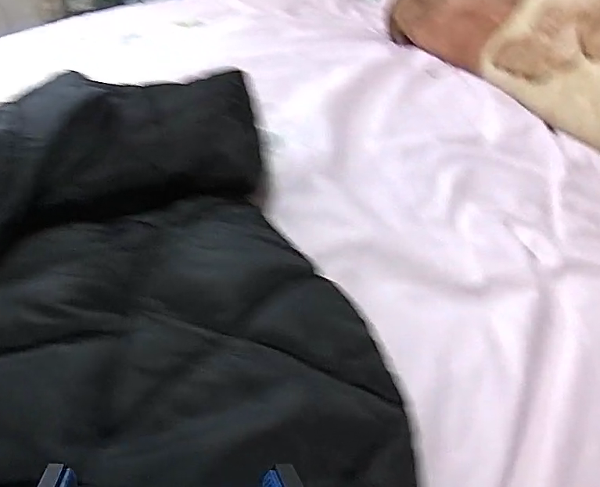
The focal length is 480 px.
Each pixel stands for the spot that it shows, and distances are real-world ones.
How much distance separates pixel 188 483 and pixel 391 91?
20.12 inches

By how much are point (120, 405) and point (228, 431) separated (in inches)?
1.84

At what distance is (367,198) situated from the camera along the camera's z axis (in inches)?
14.62

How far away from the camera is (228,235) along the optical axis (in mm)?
276

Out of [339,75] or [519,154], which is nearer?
[519,154]

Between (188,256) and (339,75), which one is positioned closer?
(188,256)

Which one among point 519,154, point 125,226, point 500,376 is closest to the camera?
point 500,376

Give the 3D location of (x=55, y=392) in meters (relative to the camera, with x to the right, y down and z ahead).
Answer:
(-0.104, 0.062, 0.179)

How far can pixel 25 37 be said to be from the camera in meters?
0.962

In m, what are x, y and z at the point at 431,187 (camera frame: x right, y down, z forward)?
(0.113, -0.051, 0.398)

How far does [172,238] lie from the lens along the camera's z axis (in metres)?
0.276

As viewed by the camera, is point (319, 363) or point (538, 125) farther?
point (538, 125)

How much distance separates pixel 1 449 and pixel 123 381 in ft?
0.199

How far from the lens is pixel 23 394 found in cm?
17.7

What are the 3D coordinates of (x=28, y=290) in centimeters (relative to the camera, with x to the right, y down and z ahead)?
(-14.7, 2.1, 23.1)

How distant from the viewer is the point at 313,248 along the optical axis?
0.314m

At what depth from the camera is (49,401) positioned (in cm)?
17.5

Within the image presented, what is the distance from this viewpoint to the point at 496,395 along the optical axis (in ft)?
0.769

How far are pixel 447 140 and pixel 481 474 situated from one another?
0.345m

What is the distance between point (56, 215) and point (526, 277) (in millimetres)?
330

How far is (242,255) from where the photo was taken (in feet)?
0.827

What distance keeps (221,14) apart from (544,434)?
0.960 m

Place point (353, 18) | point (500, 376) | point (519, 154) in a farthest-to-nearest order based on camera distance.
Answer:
point (353, 18)
point (519, 154)
point (500, 376)
